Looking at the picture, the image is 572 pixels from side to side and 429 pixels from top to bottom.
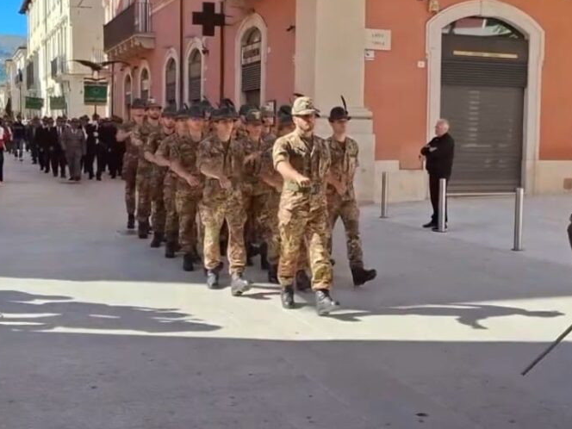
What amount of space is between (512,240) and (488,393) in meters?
6.97

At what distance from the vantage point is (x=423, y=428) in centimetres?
464

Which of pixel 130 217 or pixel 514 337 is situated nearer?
pixel 514 337

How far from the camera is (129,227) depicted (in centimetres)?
1288

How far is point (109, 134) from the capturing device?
24.4 m

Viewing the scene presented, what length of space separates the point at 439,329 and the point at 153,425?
2.89 metres

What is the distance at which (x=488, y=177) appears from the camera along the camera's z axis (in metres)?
18.2

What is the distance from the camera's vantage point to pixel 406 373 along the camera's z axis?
5652 millimetres

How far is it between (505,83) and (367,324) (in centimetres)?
1214

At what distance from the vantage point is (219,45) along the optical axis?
22.3 m

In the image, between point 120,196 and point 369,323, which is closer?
point 369,323

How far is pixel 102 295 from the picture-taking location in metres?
8.25

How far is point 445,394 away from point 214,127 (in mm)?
4339

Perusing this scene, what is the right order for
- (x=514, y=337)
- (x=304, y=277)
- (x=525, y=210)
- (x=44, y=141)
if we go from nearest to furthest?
(x=514, y=337) → (x=304, y=277) → (x=525, y=210) → (x=44, y=141)

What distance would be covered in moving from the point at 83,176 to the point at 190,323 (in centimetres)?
1941

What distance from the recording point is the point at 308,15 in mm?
16654

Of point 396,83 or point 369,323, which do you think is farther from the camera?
point 396,83

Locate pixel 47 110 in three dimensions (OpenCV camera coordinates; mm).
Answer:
(-16585, -7252, 61578)

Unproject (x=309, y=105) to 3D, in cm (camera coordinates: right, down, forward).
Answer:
(20, -91, 726)

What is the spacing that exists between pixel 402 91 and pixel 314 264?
10.3 m

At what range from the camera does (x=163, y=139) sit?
34.7 feet

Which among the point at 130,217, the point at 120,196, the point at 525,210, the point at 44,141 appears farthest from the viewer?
the point at 44,141

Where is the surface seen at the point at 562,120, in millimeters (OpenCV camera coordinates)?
(5938, -2022, 18306)
